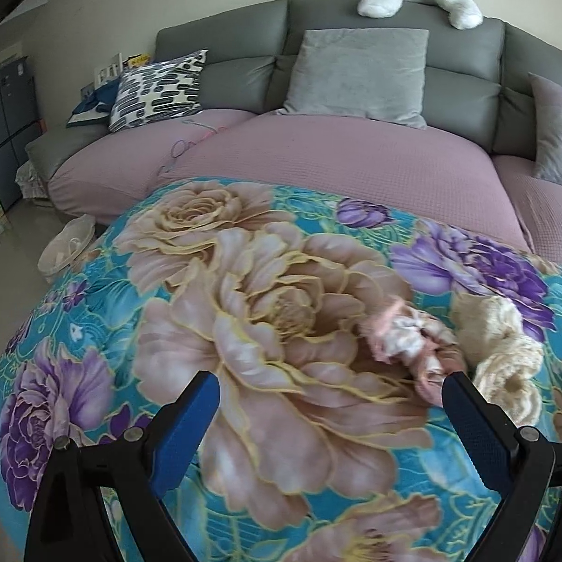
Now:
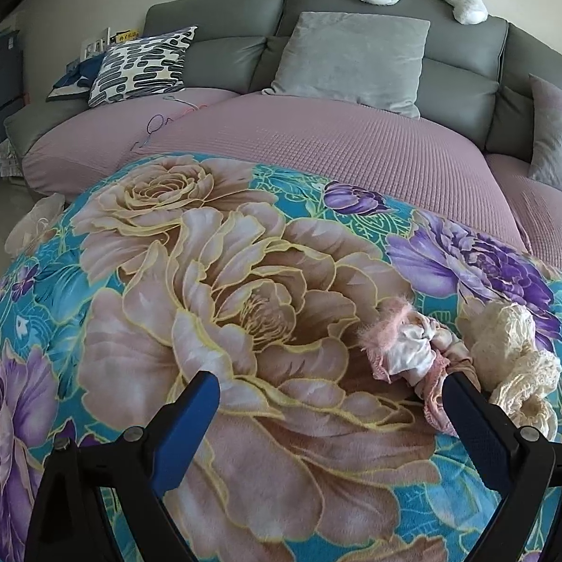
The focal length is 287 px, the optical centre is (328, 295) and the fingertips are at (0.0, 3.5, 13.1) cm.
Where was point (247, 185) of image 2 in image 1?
[269, 206]
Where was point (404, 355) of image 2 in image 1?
[397, 340]
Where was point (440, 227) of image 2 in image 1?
[440, 233]
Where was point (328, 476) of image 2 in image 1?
[338, 439]
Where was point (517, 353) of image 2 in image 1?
[498, 338]
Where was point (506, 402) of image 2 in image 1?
[486, 379]
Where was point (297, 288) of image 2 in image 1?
[315, 292]
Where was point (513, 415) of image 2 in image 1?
[496, 393]
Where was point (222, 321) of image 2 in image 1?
[255, 320]
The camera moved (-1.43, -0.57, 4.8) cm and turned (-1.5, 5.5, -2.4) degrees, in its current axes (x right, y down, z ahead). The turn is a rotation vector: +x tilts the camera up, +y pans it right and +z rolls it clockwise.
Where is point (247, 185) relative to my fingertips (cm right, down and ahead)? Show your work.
In image 1: (269, 206)
Lens distortion: too large to triangulate
Estimated depth ≈ 29.5 cm
Right of the camera ≈ -9.1 cm
Down from the camera ≈ -12.3 cm
From the fingertips = (right, down, depth) − fingertips = (-9.1, -12.3, 29.5) − (0.0, 3.5, 13.1) = (-9.1, -15.8, 16.4) cm
Between the fingers? no
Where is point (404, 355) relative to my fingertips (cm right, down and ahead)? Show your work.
In image 1: (397, 340)
Lens distortion: small
With the camera's turn undone = (397, 340) rotated by (1.5, -5.5, 2.4) degrees = (366, 334)
Parallax in x = 366 − 404 = -38 px
Pixels from centre = 366 − 328 = 38 px
Depth = (focal length × move right − pixels from centre × move ahead) ÷ parallax = (287 × (-1.43) − 38 × 4.8) ÷ (-38) = (-410.41 − 182.4) ÷ (-38) = -592.81 ÷ (-38) = 15.6 cm
Right of the camera ≈ 4.3 cm
Down from the camera ≈ 3.4 cm
From the fingertips = (right, down, depth) − fingertips = (4.3, 3.4, 15.6) − (0.0, 3.5, 13.1) = (4.3, -0.1, 2.5) cm
Between the fingers? no
